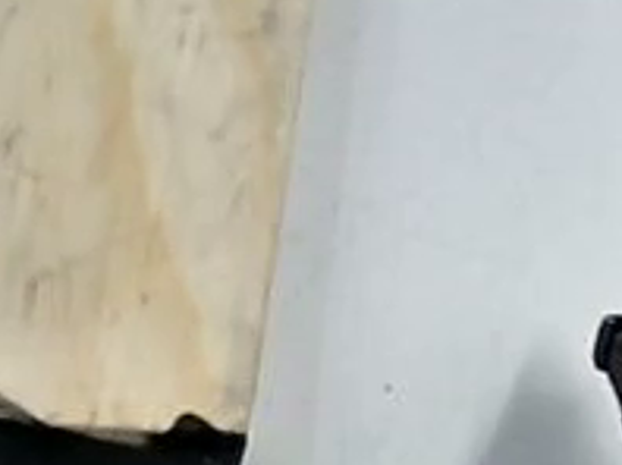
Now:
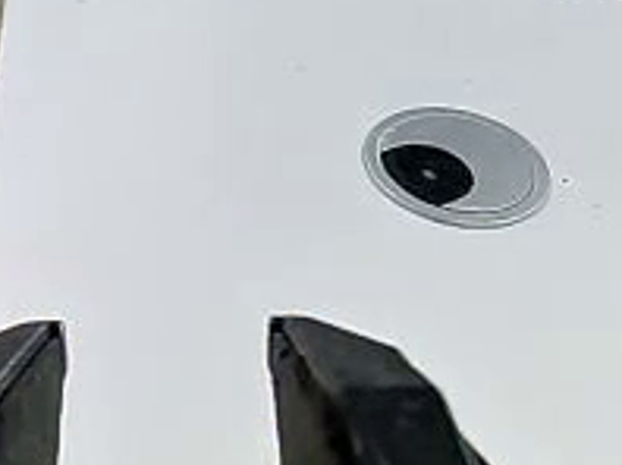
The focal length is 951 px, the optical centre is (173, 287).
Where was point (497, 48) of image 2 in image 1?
out of view
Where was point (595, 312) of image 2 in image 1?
out of view
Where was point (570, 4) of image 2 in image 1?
out of view
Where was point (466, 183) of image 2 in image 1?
out of view
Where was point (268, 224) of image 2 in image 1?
out of view
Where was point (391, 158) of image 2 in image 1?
out of view
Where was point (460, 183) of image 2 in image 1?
out of view
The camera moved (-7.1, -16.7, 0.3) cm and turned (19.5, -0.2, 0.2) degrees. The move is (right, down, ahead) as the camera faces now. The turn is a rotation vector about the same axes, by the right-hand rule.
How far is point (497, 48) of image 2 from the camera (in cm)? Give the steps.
Match in image 1: out of view, so can't triangulate
Depth by eye ≈ 35.6 cm
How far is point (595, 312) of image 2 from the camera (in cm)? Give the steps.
Match in image 1: out of view, so can't triangulate
Depth by eye ≈ 26.9 cm
